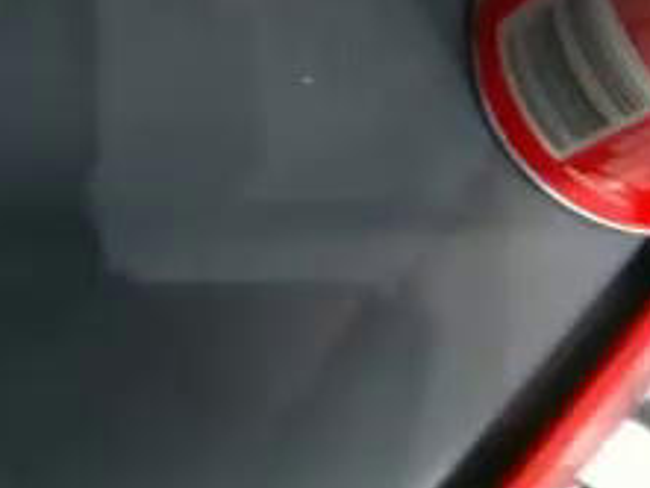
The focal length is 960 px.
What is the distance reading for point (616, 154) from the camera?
6.32 inches

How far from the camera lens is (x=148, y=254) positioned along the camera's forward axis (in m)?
0.167

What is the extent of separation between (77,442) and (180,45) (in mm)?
73

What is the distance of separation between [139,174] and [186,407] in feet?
0.136

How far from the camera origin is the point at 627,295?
0.602ft

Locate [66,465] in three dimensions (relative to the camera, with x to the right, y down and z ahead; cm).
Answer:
(-4.4, 3.8, 15.8)

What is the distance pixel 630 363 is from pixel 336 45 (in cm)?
7.9

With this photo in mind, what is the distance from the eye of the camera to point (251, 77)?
0.576 feet

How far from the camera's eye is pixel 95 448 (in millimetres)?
159

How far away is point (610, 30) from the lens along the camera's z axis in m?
0.143

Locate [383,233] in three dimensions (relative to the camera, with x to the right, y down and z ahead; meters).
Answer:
(0.010, -0.002, 0.175)

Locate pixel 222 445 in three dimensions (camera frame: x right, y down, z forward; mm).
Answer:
(-18, 35, 164)

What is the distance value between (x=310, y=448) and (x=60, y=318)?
1.91 inches

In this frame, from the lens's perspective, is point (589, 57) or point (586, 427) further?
point (586, 427)

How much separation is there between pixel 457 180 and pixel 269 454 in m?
0.060

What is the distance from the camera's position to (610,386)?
0.182 metres

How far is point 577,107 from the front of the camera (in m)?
0.158

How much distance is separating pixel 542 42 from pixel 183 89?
0.201 ft

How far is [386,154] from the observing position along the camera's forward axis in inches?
7.00
